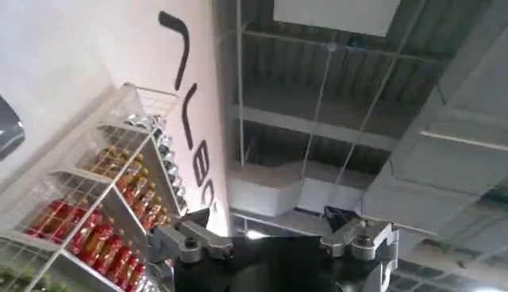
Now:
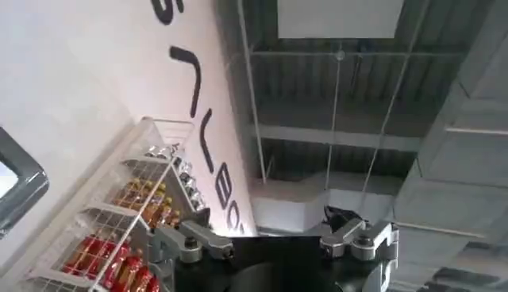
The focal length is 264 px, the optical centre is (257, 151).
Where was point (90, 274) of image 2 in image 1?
[57, 239]
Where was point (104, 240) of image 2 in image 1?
[73, 205]
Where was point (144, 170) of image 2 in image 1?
[122, 138]
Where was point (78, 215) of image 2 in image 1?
[47, 177]
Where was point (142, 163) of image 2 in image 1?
[120, 130]
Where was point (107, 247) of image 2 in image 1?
[77, 212]
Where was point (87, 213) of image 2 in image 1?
[57, 177]
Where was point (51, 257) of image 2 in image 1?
[14, 217]
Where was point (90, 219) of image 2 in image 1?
[59, 182]
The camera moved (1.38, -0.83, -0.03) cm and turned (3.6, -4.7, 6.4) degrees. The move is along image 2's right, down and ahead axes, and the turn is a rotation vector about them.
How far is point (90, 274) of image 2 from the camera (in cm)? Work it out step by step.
Match in image 1: (57, 239)
Lens distortion: small
With the camera's turn undone = (57, 239) rotated by (-3.6, 4.7, -6.4) degrees = (96, 273)
Disparity in x = 96 - 90 = 6 px, too small to triangulate
Depth ≈ 72.2 cm
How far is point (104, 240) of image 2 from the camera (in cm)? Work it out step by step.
Match in image 1: (73, 205)
Lens distortion: small
With the camera's turn undone = (73, 205) rotated by (-3.6, 4.7, -6.4) degrees = (108, 238)
Disparity in x = 108 - 104 = 4 px, too small to triangulate
Depth ≈ 81.0 cm
